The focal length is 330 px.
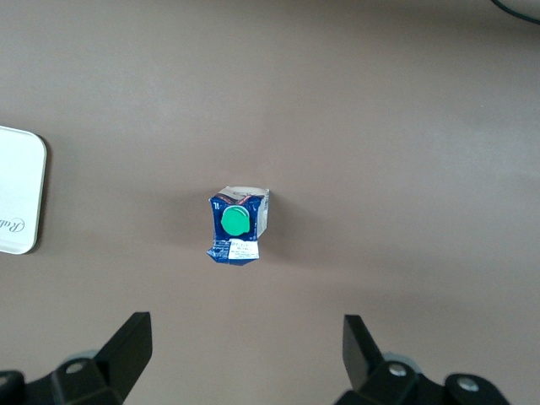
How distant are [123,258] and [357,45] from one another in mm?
546

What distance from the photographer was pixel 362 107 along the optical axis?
0.542 m

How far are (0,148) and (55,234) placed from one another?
17.5cm

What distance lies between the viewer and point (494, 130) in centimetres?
54.1

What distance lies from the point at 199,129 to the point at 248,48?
0.511ft

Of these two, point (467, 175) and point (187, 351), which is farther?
point (187, 351)

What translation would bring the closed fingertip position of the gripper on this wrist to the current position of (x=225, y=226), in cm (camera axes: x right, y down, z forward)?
(-4.3, -3.3, 21.5)

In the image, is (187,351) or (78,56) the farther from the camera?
(187,351)

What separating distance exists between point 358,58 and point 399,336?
19.42 inches

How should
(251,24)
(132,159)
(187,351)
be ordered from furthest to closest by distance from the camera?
1. (187,351)
2. (132,159)
3. (251,24)

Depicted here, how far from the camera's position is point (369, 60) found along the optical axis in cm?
53.2

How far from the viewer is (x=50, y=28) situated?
54.0 cm

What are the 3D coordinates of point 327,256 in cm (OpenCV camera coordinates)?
(9.8, 9.2, 57.8)

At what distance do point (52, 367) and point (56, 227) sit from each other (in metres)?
0.277

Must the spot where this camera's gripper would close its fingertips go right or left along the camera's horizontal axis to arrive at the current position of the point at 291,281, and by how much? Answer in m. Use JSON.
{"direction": "right", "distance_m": 0.045}

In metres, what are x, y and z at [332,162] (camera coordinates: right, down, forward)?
(0.102, -0.070, 0.556)

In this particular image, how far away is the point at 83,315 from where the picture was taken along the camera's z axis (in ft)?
1.989

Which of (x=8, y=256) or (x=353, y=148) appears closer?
(x=353, y=148)

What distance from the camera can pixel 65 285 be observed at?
59.9 centimetres

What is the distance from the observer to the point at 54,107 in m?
0.557

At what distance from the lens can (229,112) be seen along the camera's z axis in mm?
549

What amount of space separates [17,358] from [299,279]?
0.561 meters

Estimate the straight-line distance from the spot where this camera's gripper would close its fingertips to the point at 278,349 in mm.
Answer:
489

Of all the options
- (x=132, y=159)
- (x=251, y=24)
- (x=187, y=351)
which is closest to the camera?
(x=251, y=24)

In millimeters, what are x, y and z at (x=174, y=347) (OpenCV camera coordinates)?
(-184, 269, 610)

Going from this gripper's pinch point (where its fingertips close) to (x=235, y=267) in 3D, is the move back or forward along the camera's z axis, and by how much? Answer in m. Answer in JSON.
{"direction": "forward", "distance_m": 0.422}

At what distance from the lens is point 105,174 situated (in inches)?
22.42
